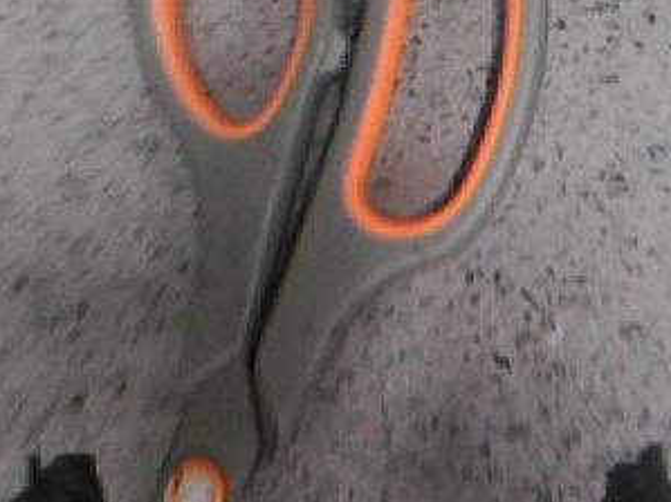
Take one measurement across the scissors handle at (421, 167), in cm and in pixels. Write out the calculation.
Physical span ≈ 3.1 cm
Endpoints: (330, 142), (501, 190)
Span in the image = √((501 - 330)² + (190 - 142)²) = 178 px
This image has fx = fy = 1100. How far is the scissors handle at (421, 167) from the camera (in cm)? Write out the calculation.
Depth = focal length × physical span / span in the image = 1100 × 3.1 / 178 = 19.2 cm
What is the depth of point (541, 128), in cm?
20.2
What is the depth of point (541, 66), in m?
0.196
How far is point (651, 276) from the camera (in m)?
0.196
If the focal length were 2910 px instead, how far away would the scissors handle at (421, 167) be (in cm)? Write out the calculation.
Depth = focal length × physical span / span in the image = 2910 × 3.1 / 178 = 50.7 cm
